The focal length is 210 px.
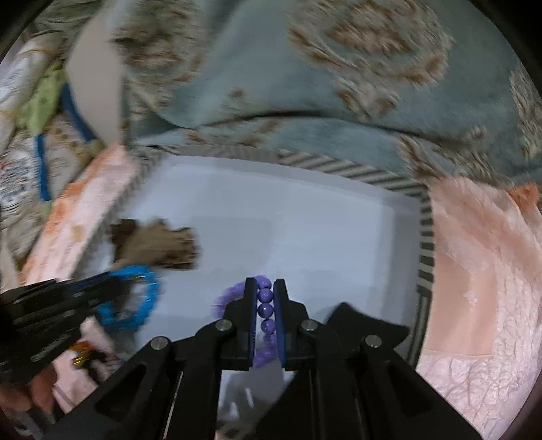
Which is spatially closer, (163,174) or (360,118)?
(360,118)

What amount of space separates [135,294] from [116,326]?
4.2 cm

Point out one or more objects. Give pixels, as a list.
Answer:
- purple bead bracelet [265, 310]

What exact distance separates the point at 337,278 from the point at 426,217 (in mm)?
92

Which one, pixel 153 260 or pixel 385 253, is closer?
pixel 385 253

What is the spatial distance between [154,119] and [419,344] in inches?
18.31

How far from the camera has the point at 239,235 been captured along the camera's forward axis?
0.189 m

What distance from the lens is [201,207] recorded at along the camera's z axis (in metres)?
0.218

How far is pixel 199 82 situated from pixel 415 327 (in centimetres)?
38.4

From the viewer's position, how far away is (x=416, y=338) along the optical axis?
0.088 m

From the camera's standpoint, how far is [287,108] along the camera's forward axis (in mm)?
223

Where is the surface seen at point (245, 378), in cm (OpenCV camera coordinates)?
(-1.2, 10.6, 12.1)

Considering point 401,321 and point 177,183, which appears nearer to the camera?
point 401,321

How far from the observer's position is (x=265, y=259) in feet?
0.561

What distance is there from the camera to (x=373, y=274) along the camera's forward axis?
0.143 m

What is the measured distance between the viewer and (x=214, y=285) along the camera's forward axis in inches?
6.58

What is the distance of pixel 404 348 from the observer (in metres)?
0.091

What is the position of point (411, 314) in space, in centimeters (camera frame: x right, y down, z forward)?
(10.3, 5.8, 10.7)
